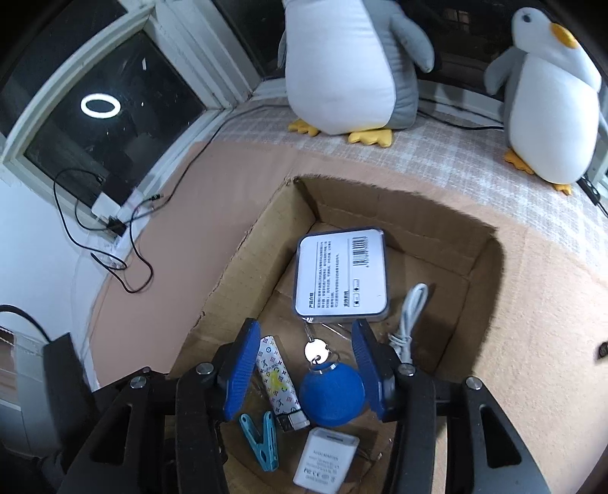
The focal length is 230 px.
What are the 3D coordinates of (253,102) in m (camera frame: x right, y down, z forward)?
(-0.116, -0.363, 0.428)

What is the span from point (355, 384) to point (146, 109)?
1.987 ft

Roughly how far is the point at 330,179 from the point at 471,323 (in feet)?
0.460

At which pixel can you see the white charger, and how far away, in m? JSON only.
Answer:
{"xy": [327, 462], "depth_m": 0.115}

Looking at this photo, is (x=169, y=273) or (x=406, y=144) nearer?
(x=406, y=144)

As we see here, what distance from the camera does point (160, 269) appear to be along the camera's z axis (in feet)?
0.985

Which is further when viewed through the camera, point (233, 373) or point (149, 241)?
point (149, 241)

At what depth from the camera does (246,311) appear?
197 millimetres

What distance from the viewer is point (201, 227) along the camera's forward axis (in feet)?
0.983

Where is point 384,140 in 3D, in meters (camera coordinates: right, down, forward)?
(0.095, -0.148, 0.243)

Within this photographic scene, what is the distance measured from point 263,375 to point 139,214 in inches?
15.31

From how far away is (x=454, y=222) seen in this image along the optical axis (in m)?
0.126

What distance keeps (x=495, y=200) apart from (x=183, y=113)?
2.032ft

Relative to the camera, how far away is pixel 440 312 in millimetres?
152

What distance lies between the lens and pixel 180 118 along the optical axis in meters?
0.423

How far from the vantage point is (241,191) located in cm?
29.7

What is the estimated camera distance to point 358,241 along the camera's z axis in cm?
17.2
